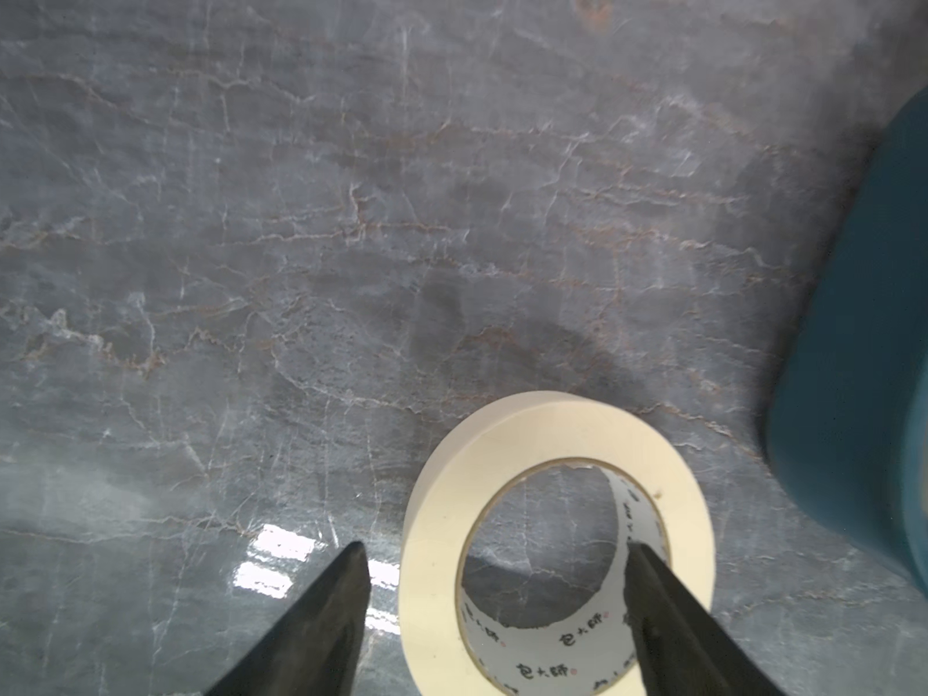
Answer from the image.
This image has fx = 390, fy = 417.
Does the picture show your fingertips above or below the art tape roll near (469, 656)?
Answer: above
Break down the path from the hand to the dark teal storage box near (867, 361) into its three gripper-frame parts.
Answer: 142 millimeters right, 16 millimeters up, 65 millimeters forward
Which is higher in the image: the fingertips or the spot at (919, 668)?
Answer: the fingertips
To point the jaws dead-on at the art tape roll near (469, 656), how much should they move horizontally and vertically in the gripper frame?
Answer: 8 millimeters left, 59 millimeters down
